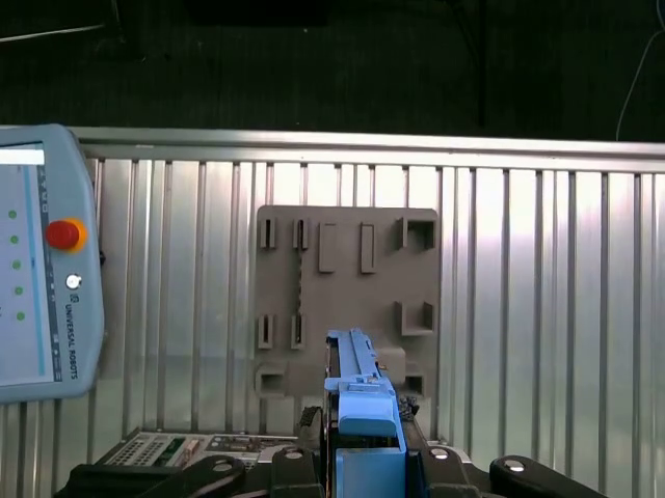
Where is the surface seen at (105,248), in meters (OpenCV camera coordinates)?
(-0.264, -0.006, 0.475)

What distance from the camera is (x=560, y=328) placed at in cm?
47.9

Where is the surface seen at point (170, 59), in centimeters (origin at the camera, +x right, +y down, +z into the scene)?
(-51.4, -61.8, 129.6)

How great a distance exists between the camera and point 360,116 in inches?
51.07

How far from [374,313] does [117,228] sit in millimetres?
313

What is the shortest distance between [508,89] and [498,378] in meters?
1.12

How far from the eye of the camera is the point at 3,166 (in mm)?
438

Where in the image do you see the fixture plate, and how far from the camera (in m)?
(348, 296), 0.467 m

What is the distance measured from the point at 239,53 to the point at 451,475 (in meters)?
1.42

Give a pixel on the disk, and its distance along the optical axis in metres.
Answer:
[358, 398], 0.133 metres

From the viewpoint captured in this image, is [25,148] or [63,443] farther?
[63,443]

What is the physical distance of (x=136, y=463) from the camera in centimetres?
38.9

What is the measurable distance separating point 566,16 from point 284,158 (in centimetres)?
133.5

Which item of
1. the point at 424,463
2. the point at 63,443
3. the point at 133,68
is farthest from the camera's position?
the point at 133,68

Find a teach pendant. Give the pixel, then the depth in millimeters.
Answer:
(42,260), 436 millimeters

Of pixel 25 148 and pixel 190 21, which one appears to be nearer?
pixel 25 148

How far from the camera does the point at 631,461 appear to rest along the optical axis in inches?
18.75

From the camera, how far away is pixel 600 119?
130.5 cm

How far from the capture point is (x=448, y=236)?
48.1cm

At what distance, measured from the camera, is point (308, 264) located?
0.47 meters
